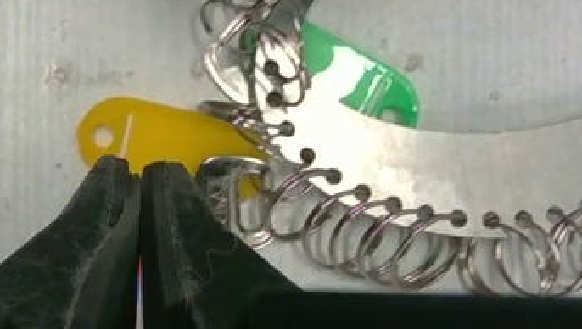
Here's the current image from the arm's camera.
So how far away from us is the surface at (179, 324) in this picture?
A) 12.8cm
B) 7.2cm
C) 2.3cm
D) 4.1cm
B)

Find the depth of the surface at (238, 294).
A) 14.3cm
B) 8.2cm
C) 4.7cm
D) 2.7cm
B)

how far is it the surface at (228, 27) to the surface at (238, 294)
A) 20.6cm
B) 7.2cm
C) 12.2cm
C)

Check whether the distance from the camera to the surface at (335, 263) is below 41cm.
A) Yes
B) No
A)

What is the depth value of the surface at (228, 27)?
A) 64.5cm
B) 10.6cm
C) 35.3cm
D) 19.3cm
D)

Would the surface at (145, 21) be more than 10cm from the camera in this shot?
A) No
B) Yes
B)

